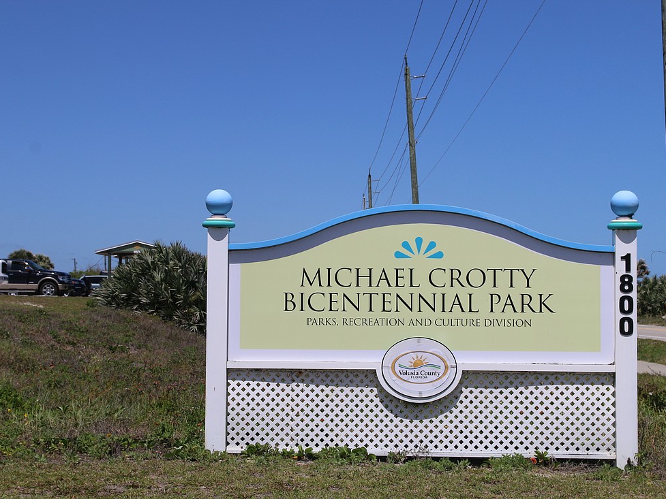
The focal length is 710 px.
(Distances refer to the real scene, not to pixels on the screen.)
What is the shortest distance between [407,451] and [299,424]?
3.46ft

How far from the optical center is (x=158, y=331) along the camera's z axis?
17.5 metres

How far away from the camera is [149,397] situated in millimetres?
9400

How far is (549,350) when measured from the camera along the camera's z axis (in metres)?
6.83

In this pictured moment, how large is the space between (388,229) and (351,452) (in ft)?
7.07

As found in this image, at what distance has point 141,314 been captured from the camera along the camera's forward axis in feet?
65.6

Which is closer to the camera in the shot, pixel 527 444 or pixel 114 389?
pixel 527 444

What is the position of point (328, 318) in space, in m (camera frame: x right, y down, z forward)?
(-0.05, 0.67, 6.88)

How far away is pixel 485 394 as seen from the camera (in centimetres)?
684

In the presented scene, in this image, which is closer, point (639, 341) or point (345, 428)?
point (345, 428)

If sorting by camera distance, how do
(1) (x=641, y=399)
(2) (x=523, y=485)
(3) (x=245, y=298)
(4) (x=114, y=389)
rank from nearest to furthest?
1. (2) (x=523, y=485)
2. (3) (x=245, y=298)
3. (1) (x=641, y=399)
4. (4) (x=114, y=389)

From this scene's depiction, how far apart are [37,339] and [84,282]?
63.9ft

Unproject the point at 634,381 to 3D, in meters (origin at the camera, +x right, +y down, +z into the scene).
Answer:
(2.84, 1.24, 6.75)

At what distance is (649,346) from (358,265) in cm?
1580

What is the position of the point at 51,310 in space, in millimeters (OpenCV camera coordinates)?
(-7509, 1618, 18788)

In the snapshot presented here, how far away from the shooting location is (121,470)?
6.07 m

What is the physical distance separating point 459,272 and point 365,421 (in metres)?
1.69

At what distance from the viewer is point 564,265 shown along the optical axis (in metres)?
6.88

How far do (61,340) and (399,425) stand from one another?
9635 millimetres

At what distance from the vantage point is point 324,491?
5.54 meters

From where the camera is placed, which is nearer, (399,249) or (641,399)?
(399,249)

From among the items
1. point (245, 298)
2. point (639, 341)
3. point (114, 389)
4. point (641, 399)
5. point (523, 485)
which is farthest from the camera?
point (639, 341)

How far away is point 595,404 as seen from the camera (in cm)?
678
